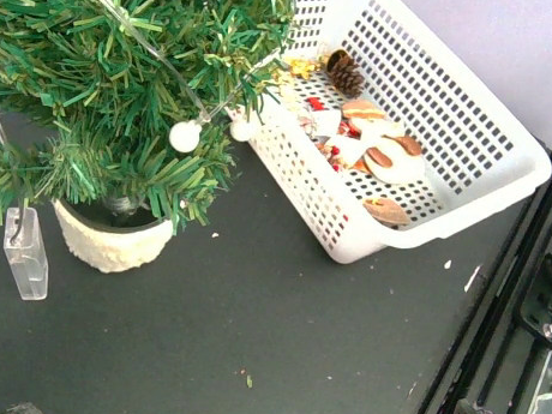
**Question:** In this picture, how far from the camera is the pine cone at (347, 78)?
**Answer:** The depth is 57.9 cm.

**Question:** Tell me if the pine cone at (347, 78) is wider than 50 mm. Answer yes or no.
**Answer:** no

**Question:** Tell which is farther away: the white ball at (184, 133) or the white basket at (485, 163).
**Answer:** The white basket is deeper.

